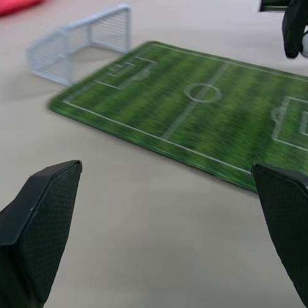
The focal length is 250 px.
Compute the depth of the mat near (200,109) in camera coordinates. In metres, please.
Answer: 0.227 m
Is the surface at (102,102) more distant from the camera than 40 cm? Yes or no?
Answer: no
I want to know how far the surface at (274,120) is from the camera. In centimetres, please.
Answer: 21.6 cm
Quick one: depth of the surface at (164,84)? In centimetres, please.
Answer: 25.9 cm
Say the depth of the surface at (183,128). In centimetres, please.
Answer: 20.5 cm
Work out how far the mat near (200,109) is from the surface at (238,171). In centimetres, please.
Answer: 7.8 cm
